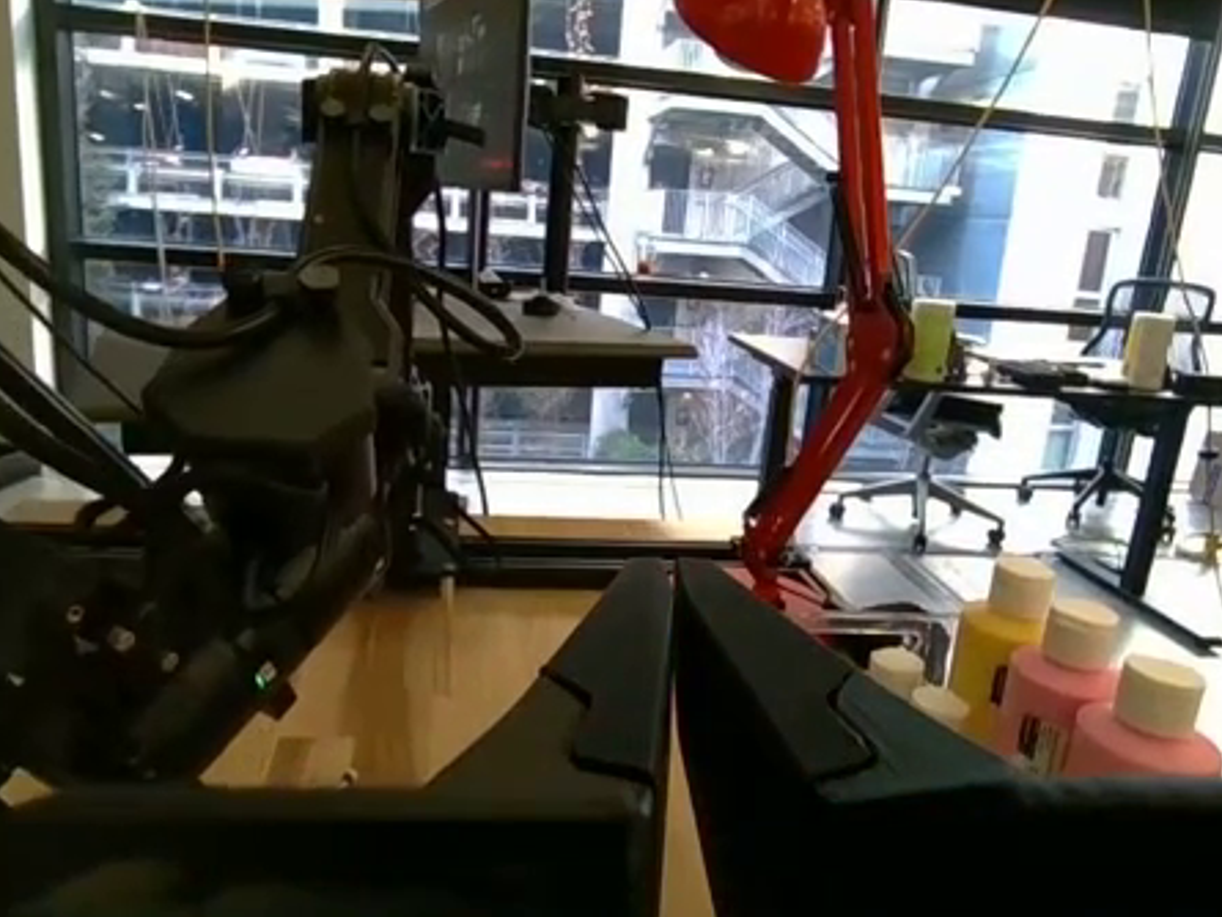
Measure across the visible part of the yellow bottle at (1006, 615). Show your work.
Real size ≈ 7.6 cm
Edges: (965, 701), (1034, 560)
Size in pixels = √((1034 - 965)² + (701 - 560)²) = 157 px
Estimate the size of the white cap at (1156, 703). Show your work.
Real size ≈ 2.7 cm
Edges: (1149, 734), (1167, 662)
Size in pixels = √((1167 - 1149)² + (734 - 662)²) = 74 px
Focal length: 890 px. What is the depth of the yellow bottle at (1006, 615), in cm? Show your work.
Depth = focal length × real size / size in pixels = 890 × 7.6 / 157 = 43.1 cm
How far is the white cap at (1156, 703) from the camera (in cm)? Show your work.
Depth = focal length × real size / size in pixels = 890 × 2.7 / 74 = 32.5 cm
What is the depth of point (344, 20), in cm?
329.5
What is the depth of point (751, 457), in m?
3.68
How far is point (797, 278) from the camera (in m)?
3.60
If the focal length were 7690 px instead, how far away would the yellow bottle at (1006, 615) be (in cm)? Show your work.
Depth = focal length × real size / size in pixels = 7690 × 7.6 / 157 = 372.3 cm
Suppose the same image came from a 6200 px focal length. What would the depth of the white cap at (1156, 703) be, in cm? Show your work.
Depth = focal length × real size / size in pixels = 6200 × 2.7 / 74 = 226.2 cm
